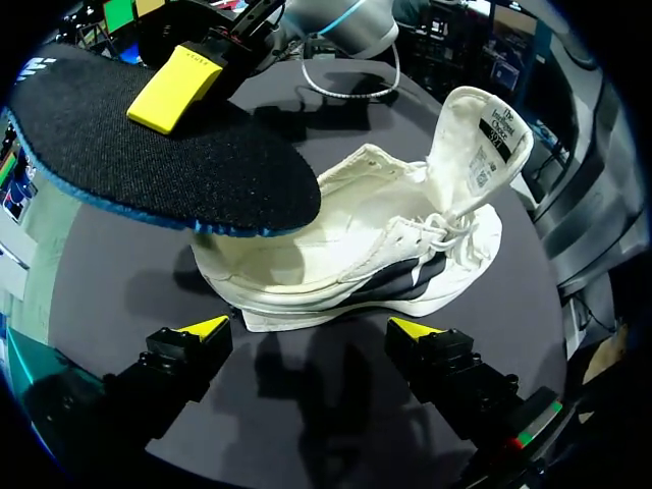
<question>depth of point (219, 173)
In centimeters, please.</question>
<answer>7 cm.</answer>
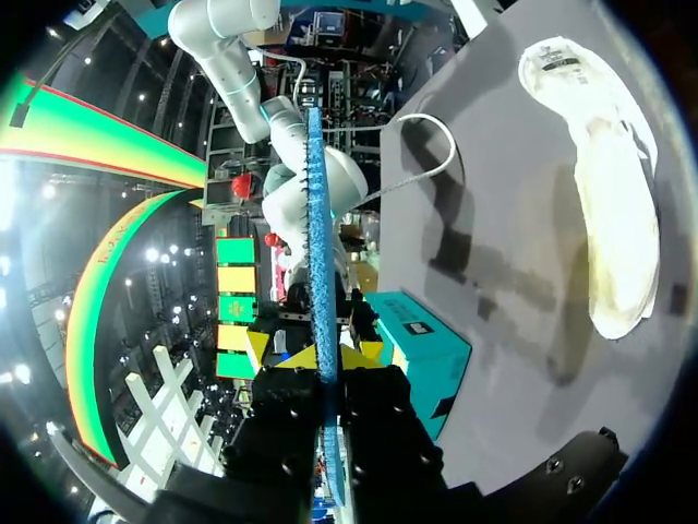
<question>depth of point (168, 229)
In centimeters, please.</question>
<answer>455 cm.</answer>
